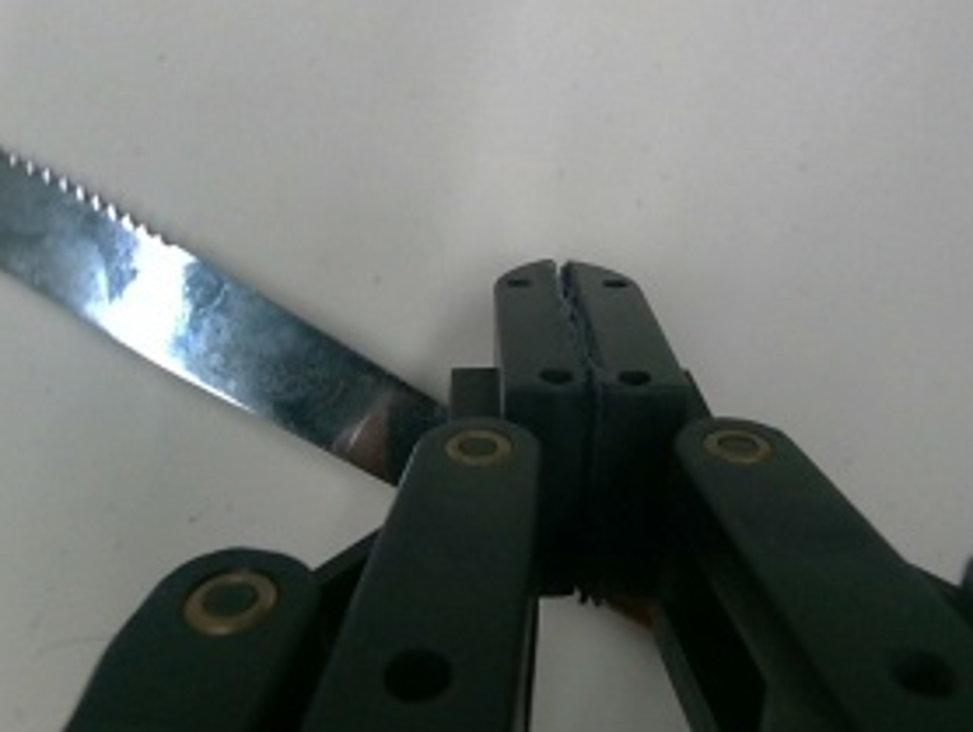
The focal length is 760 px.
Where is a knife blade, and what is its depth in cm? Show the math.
Location: (131, 299)
Opposite edges: (73, 311), (129, 218)
Span in the image = √((129 - 73)² + (311 - 218)²) = 109 px
Actual span ≈ 1.5 cm
Distance = focal length · actual span / span in the image = 760 · 1.5 / 109 = 10.5 cm
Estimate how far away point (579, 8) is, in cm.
10.8
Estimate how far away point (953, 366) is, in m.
0.114
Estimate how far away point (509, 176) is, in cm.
10.9
